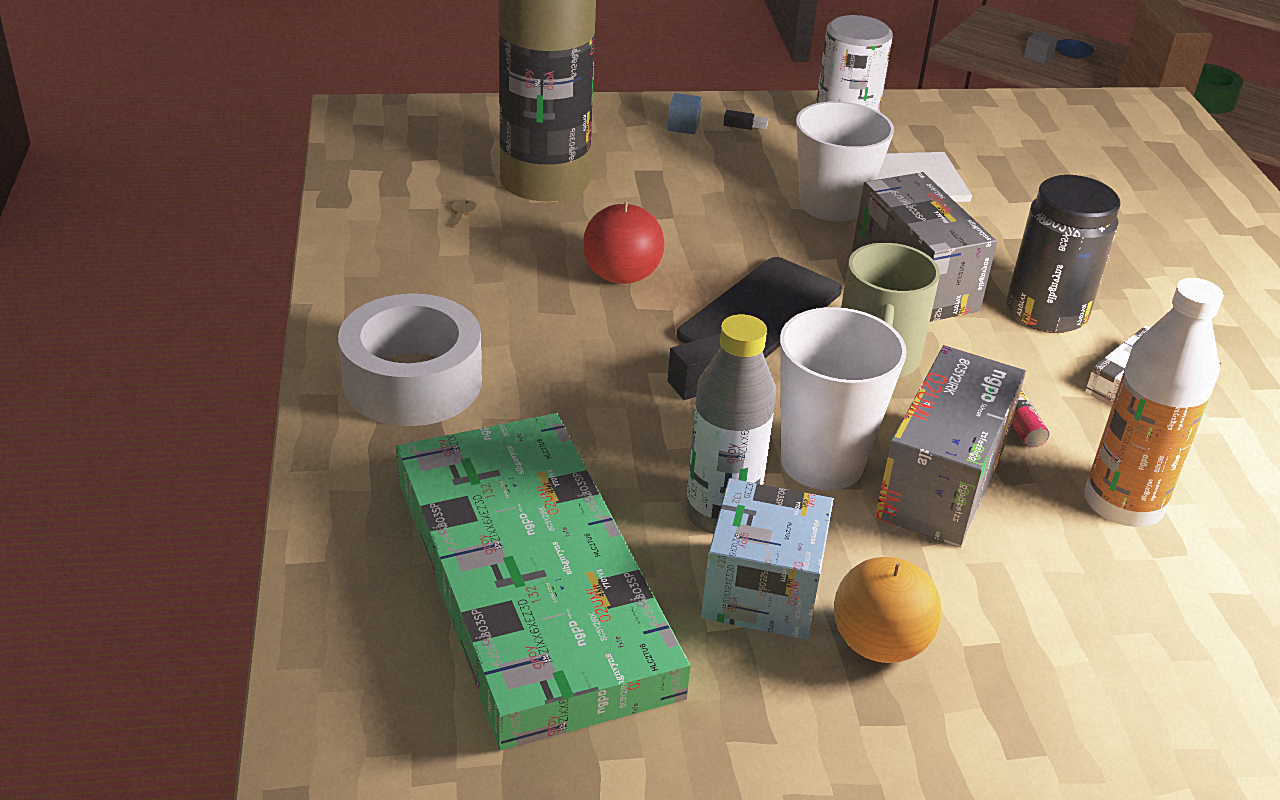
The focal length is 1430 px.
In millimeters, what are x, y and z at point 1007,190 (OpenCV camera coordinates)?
(369, -210, 1436)

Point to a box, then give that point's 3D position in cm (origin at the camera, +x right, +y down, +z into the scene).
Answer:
(538, 581), at (-6.6, 11.9, 93.5)

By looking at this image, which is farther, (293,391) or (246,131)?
(246,131)

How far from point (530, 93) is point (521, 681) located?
0.63 metres

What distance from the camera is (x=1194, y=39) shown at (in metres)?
2.36

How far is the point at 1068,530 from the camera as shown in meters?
1.05

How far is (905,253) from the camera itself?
1.18 metres

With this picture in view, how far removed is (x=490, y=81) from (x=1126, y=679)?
2503 millimetres

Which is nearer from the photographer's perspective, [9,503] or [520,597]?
[520,597]

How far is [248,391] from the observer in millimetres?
2295

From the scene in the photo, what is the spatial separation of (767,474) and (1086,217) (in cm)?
34.9

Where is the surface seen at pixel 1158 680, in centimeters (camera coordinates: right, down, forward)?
(34.2, 18.5, 94.2)

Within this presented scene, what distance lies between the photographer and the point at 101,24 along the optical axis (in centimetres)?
330.5

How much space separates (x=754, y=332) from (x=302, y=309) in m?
0.45

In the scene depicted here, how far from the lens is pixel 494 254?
129.6cm

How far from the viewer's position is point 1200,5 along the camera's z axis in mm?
2506

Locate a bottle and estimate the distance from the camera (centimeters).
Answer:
(1157, 410), 99.2 centimeters

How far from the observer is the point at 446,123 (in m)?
1.48

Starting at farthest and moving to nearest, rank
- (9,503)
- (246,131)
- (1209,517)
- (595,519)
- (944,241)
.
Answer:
(246,131) > (9,503) > (944,241) > (1209,517) > (595,519)
